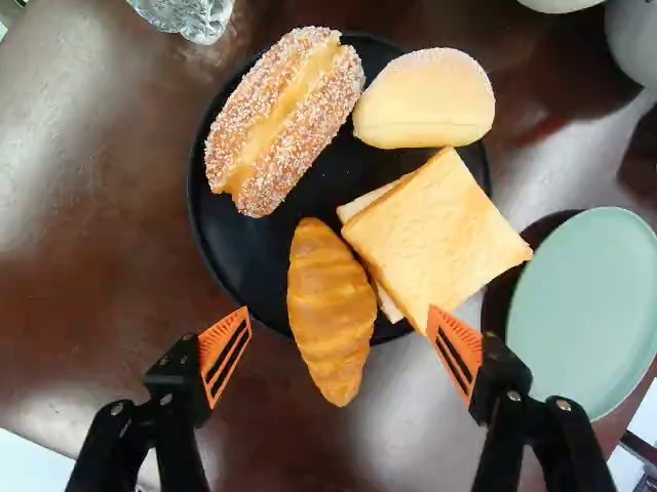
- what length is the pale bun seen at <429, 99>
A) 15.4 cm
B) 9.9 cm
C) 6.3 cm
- B)
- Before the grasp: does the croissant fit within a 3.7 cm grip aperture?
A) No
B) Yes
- A)
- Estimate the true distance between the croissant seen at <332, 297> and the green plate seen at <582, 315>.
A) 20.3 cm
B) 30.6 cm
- B)
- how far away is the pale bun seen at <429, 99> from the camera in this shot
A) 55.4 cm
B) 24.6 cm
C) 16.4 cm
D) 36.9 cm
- C)
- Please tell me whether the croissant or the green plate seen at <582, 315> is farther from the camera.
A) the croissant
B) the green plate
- B)
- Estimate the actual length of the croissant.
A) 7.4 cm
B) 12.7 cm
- B)
